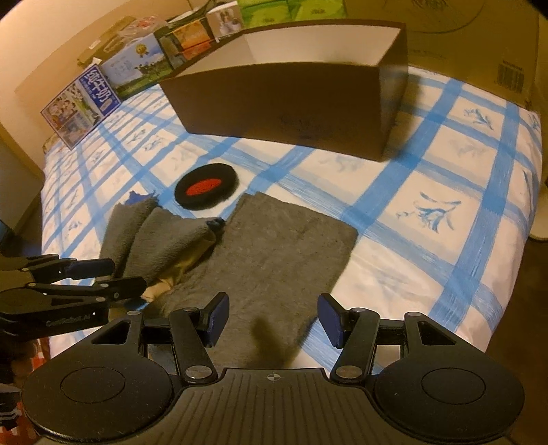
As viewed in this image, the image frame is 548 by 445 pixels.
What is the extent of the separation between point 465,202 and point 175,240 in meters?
0.296

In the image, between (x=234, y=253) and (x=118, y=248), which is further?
(x=118, y=248)

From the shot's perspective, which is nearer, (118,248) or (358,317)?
(358,317)

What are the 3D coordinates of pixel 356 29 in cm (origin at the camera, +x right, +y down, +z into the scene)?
(14.3, -35.7, 31.7)

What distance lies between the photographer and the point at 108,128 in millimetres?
657

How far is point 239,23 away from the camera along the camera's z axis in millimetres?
520

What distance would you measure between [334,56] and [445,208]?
1.193 ft

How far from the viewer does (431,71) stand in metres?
0.352

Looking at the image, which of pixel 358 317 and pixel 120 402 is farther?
pixel 358 317

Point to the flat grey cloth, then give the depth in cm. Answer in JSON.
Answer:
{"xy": [274, 253], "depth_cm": 23.3}

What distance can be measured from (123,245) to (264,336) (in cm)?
20.2

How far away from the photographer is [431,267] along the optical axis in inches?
7.48

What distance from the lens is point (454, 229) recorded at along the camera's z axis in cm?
19.9

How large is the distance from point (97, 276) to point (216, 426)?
0.831 ft

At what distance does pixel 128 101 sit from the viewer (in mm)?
774

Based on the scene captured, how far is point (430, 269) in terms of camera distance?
0.621 ft

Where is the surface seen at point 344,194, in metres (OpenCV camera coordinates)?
(0.073, -0.043, 0.258)

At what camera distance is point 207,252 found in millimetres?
256
